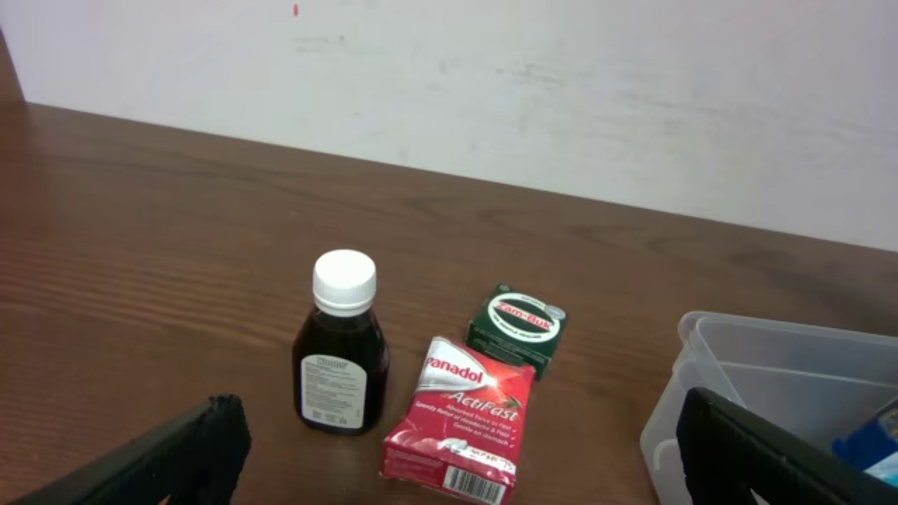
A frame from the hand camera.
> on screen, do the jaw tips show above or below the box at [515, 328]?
Below.
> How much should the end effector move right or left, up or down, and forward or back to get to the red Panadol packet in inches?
Right 0.1 inches / down 4.7 inches / forward 3.9 inches.
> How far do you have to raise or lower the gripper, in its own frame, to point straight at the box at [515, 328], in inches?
Down 4.8 inches.
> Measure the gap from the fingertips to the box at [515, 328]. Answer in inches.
9.5 inches.
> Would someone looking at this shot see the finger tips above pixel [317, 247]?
No.
